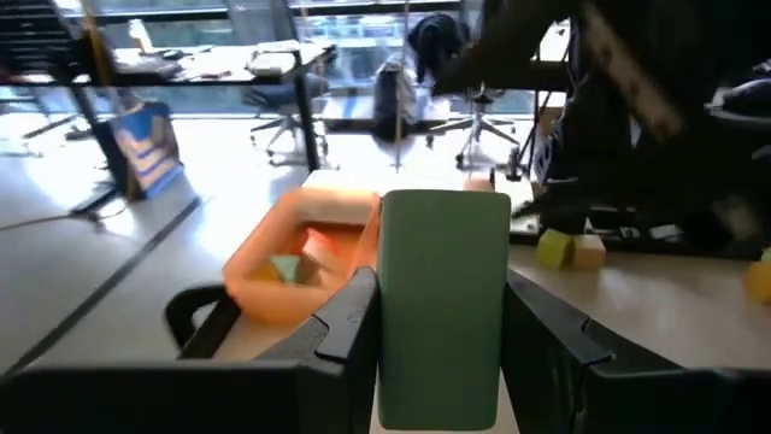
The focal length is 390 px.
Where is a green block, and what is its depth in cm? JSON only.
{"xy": [442, 253], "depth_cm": 9.3}
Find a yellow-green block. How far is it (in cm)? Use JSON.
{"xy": [555, 242], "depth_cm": 45.1}
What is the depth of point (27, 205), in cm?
238.1
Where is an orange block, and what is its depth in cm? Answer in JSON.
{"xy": [590, 247], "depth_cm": 44.2}
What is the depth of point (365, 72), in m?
3.14
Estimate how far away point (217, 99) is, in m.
3.16
